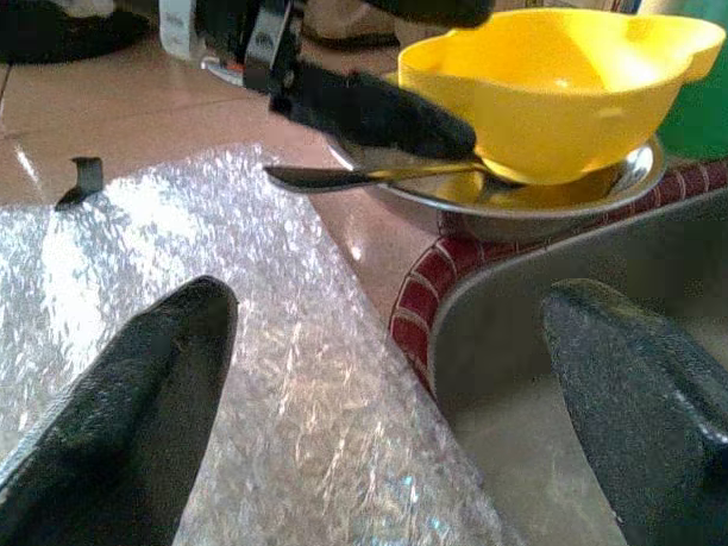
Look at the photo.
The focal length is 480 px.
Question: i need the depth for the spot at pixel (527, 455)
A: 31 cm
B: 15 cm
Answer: A

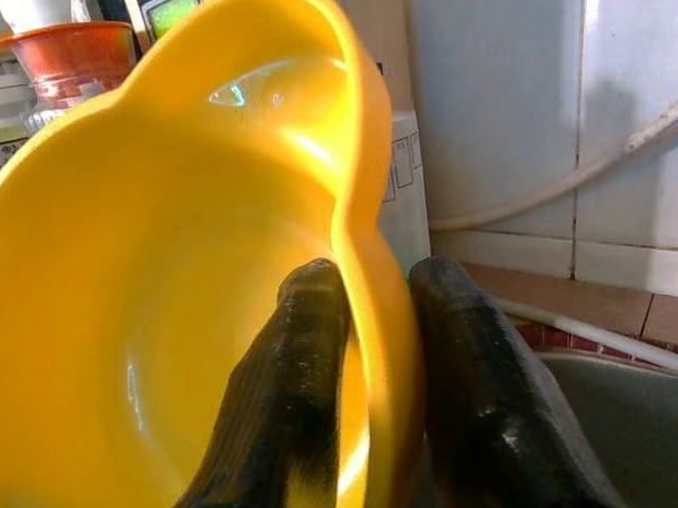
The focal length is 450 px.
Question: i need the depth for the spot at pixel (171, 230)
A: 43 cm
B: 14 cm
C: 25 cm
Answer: B

